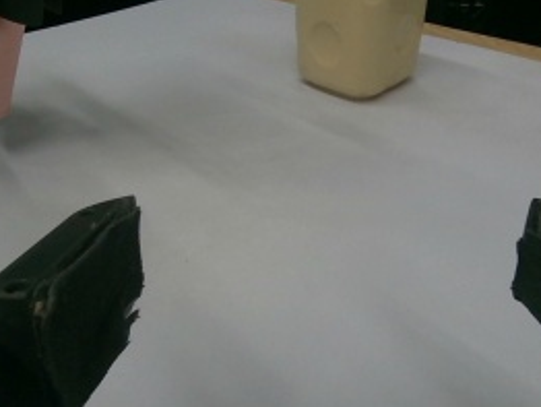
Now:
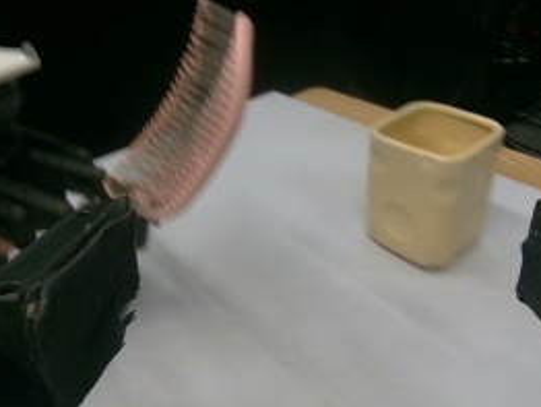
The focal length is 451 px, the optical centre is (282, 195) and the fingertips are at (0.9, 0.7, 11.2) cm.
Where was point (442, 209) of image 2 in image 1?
[370, 14]
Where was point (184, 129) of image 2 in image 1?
out of view
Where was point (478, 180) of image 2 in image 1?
out of view
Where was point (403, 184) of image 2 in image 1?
out of view
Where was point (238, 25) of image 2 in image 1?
out of view
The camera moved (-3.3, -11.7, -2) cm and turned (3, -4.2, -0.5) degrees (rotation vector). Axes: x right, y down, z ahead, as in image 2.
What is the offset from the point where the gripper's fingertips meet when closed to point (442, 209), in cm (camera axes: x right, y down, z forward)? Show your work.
In image 1: (370, 14)
Lens distortion: small
With the camera's turn undone = (370, 14) rotated by (-3, 4.2, 0.5) degrees = (404, 39)
Parallax in y = 39 − 209 = -170 px
Pixels from centre = 39 − 195 = -156 px
Depth = (focal length × move down − pixels from centre × move ahead) ÷ parallax = (451 × (-11.7) − (-156) × (-2)) ÷ (-170) = (-5276.7 − 312) ÷ (-170) = -5588.7 ÷ (-170) = 32.9 cm
Right of the camera = (x − centre x) × depth ÷ focal length = (442 − 282) × 32.9 ÷ 451 = 11.7 cm
Down from the camera = (y − centre y) × depth ÷ focal length = (209 − 195) × 32.9 ÷ 451 = 1.0 cm
Offset = (right, down, depth) − fingertips = (11.7, 1.0, 32.9) − (0.9, 0.7, 11.2) = (10.8, 0.3, 21.7) cm
Is that point where the fingertips would close? no
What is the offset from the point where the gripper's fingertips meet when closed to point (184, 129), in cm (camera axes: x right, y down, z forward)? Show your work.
In image 1: out of view, so can't triangulate
Estimated depth ≈ 23.0 cm
Right of the camera = (x − centre x) × depth ÷ focal length = (184 − 282) × 23.0 ÷ 451 = -5.0 cm
Down from the camera = (y − centre y) × depth ÷ focal length = (129 − 195) × 23.0 ÷ 451 = -3.4 cm
Offset = (right, down, depth) − fingertips = (-5.0, -3.4, 23.0) − (0.9, 0.7, 11.2) = (-5.9, -4.1, 11.8) cm
Is that point where the fingertips would close? no
